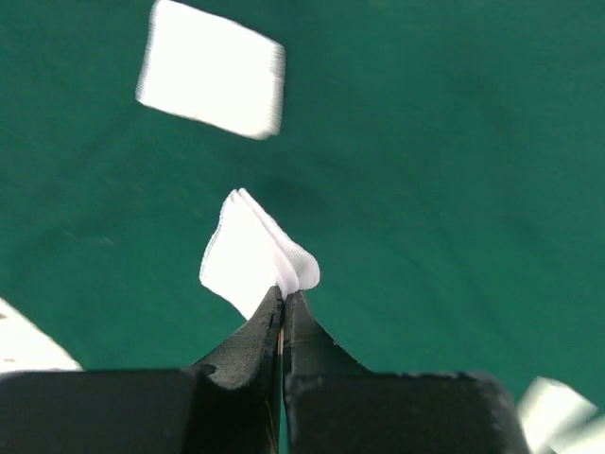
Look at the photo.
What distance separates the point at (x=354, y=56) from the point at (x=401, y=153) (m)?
0.051 meters
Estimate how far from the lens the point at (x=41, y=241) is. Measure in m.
0.245 meters
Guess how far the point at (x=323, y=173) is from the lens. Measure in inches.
7.7 inches
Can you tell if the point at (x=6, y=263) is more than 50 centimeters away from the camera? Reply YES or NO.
NO
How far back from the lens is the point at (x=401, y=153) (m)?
0.183 meters
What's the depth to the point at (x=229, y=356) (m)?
0.081 meters
